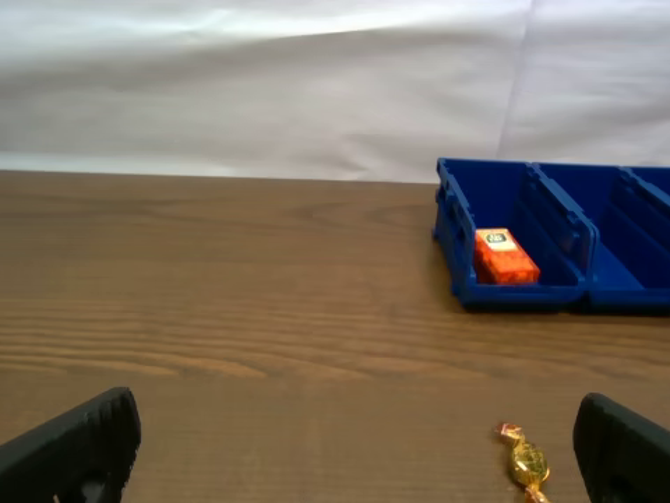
Q1. Estimate depth: pixel (92, 355).
A1. 33.0 cm

Q2. I'd like the distance from the camera to pixel (543, 81).
A2. 52.8 cm

Q3. How much larger is the depth of pixel (512, 348) than that of pixel (621, 438)?
A3. 27.1 cm

Q4. Depth to pixel (444, 241), please.
A4. 43.7 cm

Q5. Between pixel (623, 337) and pixel (454, 111), how far is it?
A5. 31.9 cm

Q6. Is distance camera to pixel (454, 111) smaller than 83 cm? (yes/no)
A6. yes

